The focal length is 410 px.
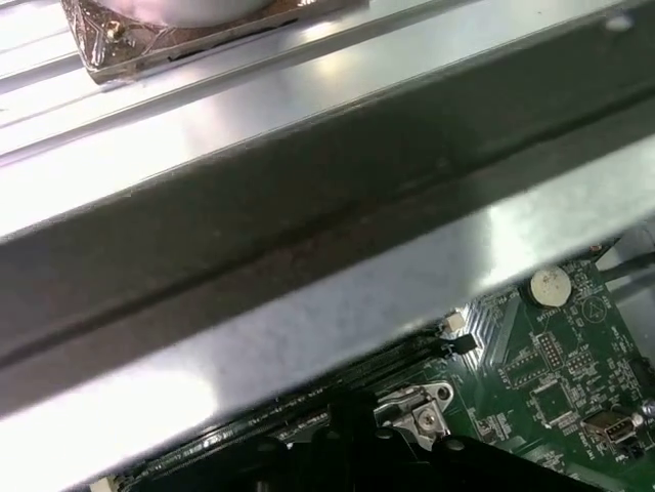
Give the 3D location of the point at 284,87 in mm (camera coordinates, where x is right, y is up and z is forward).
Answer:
(-24, 91, 224)

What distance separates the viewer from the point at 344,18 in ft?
0.760

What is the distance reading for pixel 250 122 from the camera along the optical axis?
0.220 m

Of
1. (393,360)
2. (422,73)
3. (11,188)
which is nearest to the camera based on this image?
(393,360)

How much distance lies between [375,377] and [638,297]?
0.152 m

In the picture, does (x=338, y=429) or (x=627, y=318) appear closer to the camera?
(x=338, y=429)

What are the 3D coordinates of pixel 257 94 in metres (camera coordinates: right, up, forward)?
(-0.039, 0.086, 0.222)

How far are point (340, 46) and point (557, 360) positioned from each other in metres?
0.201

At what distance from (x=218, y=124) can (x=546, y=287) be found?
185 millimetres

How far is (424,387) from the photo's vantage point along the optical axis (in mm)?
180

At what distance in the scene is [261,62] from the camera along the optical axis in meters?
0.225

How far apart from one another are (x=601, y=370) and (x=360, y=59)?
20.4 centimetres

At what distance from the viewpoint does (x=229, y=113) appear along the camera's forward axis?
0.220 meters

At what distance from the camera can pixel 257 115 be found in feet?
0.724

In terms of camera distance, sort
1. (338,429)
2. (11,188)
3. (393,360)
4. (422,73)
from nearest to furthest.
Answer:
(338,429) → (393,360) → (11,188) → (422,73)

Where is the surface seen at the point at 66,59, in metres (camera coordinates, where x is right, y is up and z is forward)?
(-0.141, 0.103, 0.215)

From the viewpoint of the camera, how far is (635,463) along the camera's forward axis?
7.31 inches

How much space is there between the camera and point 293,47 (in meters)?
0.228

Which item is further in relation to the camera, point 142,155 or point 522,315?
point 142,155

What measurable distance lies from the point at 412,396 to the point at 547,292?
3.12 inches

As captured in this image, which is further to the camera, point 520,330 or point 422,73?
point 422,73

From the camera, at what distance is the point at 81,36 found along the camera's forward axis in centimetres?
20.8

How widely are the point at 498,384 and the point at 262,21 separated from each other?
222 millimetres
